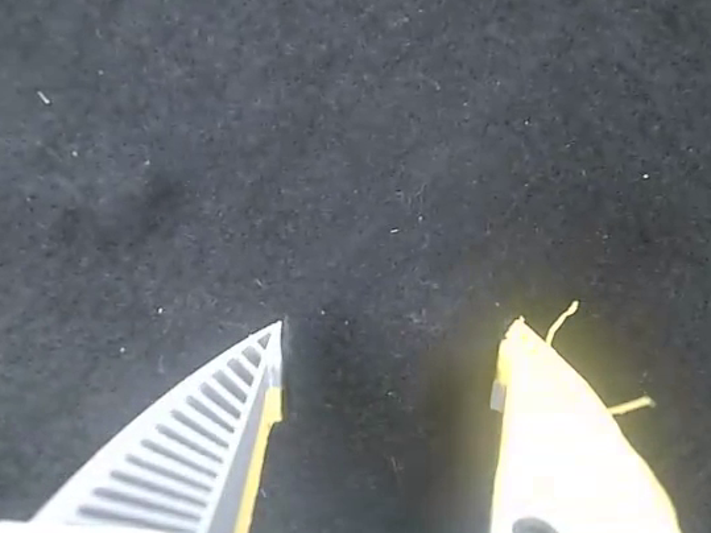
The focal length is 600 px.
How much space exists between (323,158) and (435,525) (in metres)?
0.094

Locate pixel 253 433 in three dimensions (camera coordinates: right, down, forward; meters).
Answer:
(-0.017, 0.028, 0.100)

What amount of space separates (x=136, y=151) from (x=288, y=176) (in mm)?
34

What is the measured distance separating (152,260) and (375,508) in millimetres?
80

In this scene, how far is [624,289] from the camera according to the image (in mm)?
150

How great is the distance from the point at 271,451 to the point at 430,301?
5.2 centimetres

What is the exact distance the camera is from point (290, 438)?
144 mm

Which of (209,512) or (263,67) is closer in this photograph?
(209,512)

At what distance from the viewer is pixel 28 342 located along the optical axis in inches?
5.30

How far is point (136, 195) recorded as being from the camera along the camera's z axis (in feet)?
0.439

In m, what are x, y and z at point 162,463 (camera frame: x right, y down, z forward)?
(-0.028, 0.028, 0.087)

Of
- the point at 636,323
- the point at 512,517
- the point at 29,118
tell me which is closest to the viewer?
the point at 512,517

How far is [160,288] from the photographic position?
0.449 feet

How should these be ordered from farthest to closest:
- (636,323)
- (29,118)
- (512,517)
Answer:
1. (636,323)
2. (29,118)
3. (512,517)

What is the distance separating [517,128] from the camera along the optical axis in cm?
14.2

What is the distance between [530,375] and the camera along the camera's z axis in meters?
0.107

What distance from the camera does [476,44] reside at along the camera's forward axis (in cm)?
13.9

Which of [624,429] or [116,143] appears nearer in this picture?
[116,143]

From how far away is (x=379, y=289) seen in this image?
0.143 metres

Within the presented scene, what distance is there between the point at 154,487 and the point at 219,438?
13 millimetres

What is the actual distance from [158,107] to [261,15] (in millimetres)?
31

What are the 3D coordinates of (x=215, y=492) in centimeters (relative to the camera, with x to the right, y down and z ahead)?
(-1.9, 3.1, 8.3)
